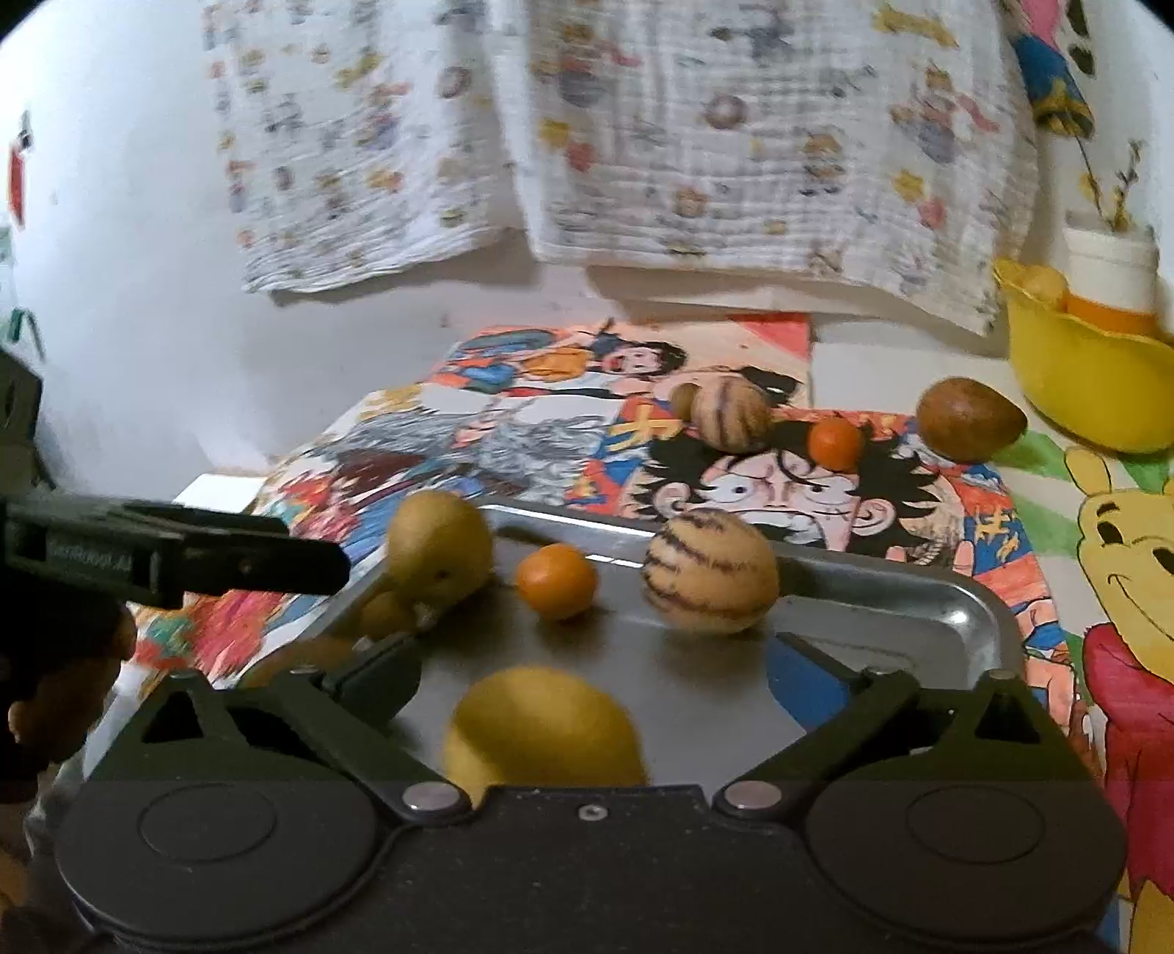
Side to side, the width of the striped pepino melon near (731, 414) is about 2.1 inches.
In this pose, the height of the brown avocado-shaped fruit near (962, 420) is 1.9 inches.
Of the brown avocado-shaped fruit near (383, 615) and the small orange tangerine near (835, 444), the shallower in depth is the brown avocado-shaped fruit.
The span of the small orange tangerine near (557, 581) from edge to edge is 1.3 inches.
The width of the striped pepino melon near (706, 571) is 2.0 inches.
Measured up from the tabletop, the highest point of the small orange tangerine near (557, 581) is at 1.2 inches.
